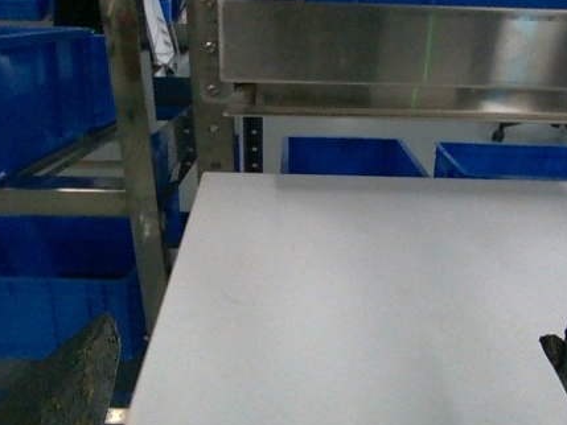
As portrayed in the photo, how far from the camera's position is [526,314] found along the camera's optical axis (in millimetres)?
391

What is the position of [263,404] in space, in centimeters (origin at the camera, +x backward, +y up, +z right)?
(-32.5, -11.7, -1.2)

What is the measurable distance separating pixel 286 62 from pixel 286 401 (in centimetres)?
28.8

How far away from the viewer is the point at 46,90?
0.789m

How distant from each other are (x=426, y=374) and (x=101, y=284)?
2.337 feet

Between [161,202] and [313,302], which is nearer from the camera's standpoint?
[313,302]

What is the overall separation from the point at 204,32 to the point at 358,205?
0.834 feet

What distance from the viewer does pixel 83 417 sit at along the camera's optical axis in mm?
86

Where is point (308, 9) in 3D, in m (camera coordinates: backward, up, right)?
(-0.447, 0.170, 0.021)

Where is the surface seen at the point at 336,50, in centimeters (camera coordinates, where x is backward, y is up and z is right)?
(-46.3, 14.1, 4.6)

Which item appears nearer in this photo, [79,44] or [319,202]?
[319,202]

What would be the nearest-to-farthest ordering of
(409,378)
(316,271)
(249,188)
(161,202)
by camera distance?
(409,378)
(316,271)
(249,188)
(161,202)

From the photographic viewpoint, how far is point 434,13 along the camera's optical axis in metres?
0.444

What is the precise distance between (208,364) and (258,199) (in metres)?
0.217

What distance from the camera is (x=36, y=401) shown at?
0.075 metres

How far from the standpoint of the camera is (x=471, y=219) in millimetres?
504

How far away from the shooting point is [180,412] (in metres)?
0.320

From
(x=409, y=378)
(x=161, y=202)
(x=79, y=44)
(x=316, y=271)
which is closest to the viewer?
(x=409, y=378)

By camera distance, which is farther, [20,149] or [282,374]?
[20,149]

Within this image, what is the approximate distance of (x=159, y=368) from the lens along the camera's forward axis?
34.9cm

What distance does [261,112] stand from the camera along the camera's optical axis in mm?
549

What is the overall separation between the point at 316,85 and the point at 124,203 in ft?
1.060

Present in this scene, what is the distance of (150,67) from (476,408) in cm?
53.9
